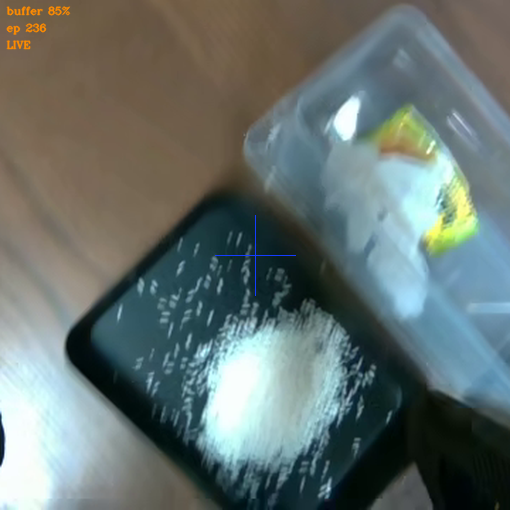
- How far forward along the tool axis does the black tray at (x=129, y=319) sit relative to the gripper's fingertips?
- 25.6 centimetres.
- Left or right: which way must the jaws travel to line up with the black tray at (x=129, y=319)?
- Left.
